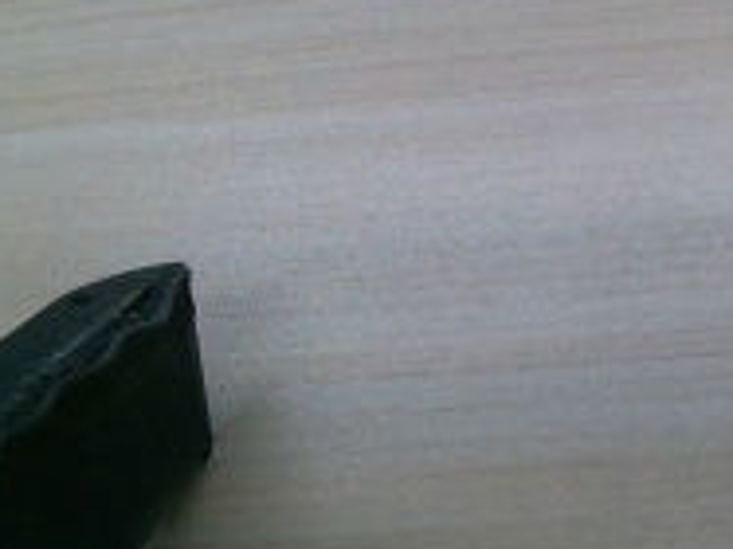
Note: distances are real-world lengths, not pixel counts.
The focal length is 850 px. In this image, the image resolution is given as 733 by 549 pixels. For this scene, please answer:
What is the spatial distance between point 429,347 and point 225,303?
27 millimetres

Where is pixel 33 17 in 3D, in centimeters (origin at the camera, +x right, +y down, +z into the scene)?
(-5.0, -4.0, 14.1)

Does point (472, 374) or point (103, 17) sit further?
point (103, 17)

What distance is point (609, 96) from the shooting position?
0.116m

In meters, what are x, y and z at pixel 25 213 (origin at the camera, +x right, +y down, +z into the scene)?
(-0.045, -0.008, 0.126)

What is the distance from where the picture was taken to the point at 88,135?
0.425 ft

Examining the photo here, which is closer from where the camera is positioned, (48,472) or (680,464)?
(48,472)

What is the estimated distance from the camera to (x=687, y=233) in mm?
105

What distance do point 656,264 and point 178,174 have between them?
0.218 feet

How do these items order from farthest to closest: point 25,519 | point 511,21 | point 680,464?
point 511,21, point 680,464, point 25,519

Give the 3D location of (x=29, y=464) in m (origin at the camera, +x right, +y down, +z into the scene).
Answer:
(-0.024, 0.014, 0.067)

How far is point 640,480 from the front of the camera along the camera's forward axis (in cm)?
9.4

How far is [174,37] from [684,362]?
89 millimetres

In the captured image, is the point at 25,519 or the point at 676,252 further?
the point at 676,252

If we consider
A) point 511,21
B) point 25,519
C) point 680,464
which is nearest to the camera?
point 25,519

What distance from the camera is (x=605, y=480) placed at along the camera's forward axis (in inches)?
3.73

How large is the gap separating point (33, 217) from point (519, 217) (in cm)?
6.6

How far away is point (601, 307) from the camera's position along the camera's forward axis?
0.340 ft

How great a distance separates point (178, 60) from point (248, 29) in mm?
11

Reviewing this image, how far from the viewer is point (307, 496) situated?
3.99 inches

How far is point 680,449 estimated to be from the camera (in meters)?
0.094

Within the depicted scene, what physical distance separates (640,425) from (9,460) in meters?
0.065

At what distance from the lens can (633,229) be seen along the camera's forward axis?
0.107 metres
